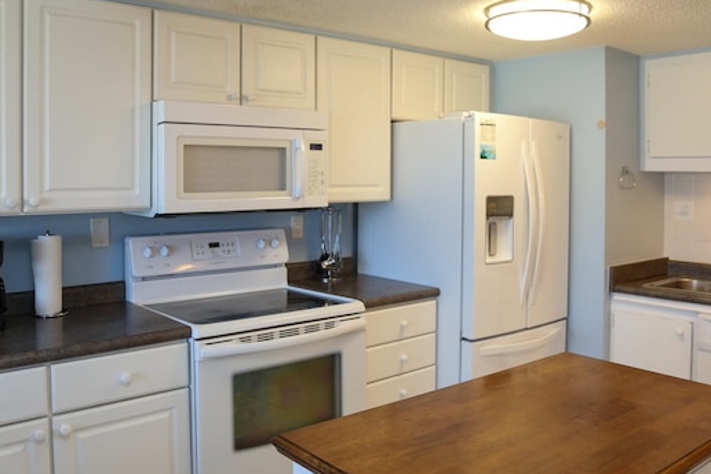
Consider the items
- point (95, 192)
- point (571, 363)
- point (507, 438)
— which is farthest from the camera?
point (95, 192)

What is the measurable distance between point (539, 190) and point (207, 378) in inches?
72.2

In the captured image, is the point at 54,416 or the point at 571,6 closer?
the point at 54,416

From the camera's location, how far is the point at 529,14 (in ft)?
8.73

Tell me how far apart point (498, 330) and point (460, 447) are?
1.83m

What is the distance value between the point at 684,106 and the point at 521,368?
2.20 meters

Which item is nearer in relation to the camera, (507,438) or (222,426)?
(507,438)

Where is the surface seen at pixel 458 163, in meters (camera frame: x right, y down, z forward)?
(0.47, -0.33, 3.12)

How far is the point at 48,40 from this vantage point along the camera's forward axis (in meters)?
2.38

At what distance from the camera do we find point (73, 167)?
246 centimetres

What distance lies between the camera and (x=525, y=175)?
10.7ft

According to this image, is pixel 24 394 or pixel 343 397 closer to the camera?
pixel 24 394

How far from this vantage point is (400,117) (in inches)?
134

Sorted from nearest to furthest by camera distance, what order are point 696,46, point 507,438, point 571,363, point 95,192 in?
point 507,438 < point 571,363 < point 95,192 < point 696,46

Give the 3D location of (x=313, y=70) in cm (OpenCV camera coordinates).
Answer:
(-19, -74, 308)

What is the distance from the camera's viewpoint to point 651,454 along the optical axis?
142 centimetres

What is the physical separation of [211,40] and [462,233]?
53.6 inches

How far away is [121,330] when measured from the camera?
233 cm

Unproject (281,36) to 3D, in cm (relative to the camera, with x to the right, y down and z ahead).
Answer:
(-32, -87, 297)

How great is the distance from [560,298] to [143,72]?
229 cm

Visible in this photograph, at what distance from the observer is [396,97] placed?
3.39 m

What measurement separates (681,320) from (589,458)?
7.15ft

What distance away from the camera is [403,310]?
3.10 m
